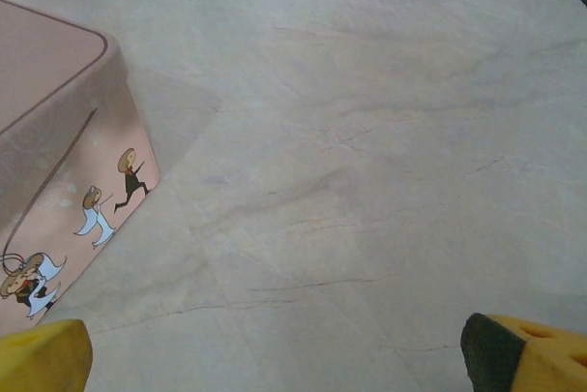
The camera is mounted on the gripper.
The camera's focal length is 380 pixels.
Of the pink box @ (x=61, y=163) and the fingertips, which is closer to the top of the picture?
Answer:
the pink box @ (x=61, y=163)
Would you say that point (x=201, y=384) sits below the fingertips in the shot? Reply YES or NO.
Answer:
YES
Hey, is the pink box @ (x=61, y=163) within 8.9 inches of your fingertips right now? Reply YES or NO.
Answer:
YES
